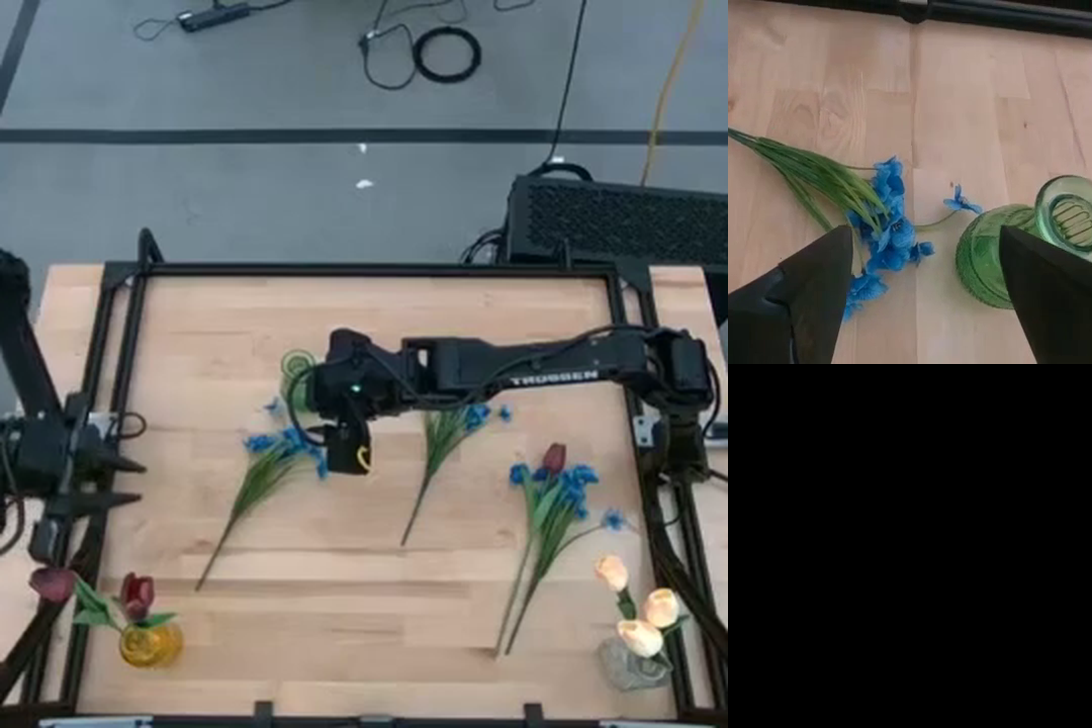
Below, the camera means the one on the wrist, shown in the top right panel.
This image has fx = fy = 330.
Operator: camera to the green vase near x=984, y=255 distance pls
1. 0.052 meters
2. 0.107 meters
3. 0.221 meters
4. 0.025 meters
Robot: 3
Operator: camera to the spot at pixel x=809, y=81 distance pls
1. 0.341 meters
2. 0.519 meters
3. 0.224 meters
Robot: 1
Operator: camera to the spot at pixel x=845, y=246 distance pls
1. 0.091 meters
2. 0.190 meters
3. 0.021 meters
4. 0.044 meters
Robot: 1
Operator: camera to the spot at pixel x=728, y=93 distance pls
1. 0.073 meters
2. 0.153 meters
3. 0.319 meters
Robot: 3
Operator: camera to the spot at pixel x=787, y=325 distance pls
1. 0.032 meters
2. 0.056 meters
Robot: 2
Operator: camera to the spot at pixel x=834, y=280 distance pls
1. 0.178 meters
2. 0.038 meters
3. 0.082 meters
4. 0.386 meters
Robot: 3
